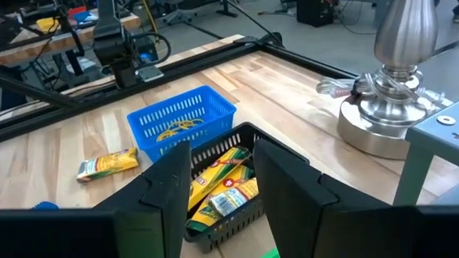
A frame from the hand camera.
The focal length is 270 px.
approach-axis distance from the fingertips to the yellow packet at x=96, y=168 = 25.1 cm
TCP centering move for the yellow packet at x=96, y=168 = 17.2 cm to the left and 16.8 cm down
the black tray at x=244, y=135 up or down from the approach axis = down
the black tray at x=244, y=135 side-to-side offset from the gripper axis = 4.8 cm to the right
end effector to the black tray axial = 23.7 cm
